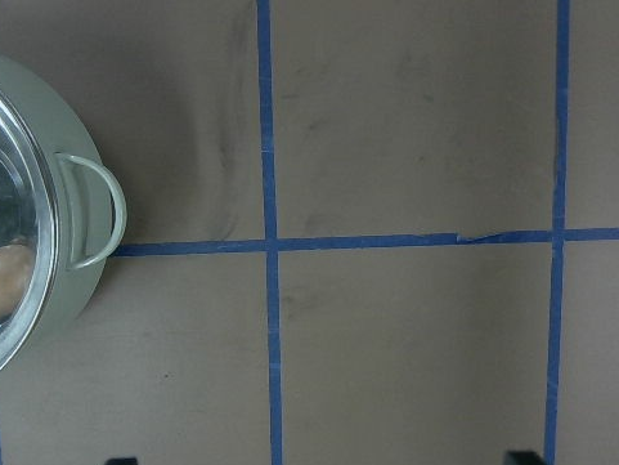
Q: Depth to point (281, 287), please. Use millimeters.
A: It's about 496 mm away.
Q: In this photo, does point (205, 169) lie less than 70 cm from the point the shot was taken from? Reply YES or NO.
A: YES
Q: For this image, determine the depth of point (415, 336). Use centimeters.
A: 50.8 cm or so.
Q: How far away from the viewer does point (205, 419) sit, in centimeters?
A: Close to 50.5 cm.
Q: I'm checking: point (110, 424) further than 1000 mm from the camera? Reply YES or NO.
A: NO
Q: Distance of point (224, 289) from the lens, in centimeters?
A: Estimated at 49.4 cm.
